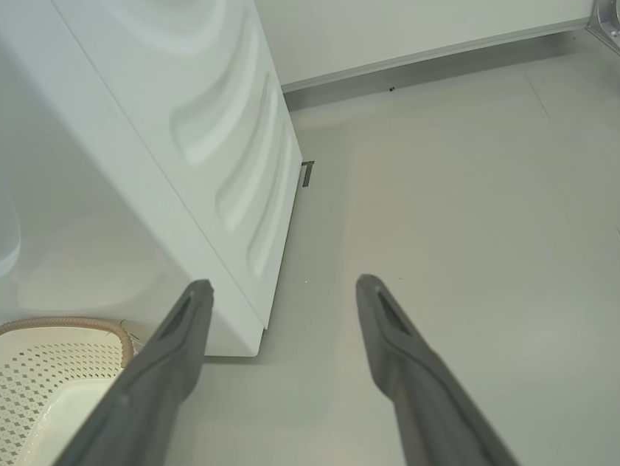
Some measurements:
If you stretched a string from the point at 225,125 straight to the point at 136,430, how long would it be? In centimetres, please. No need to be exact. Just the number. 40
Could you tell me how far apart the point at 129,425 and the point at 579,22 really are? In centimetres, please. No need to be exact. Just the number. 105
Taking depth into account, what's the distance between the point at 66,94 and the point at 290,239? In centimetres, please. No need to be exact. Just the number. 43
How far into the scene is the point at 579,22, counting from the camera? In centimetres, please. No need to be exact. Just the number. 78
What depth would a depth sensor at the camera report for the point at 290,239? In centimetres, please. No need to be exact. Just the number. 62
Report the depth value at the point at 225,125. In centimetres, please. No need to be exact. Just the number. 42
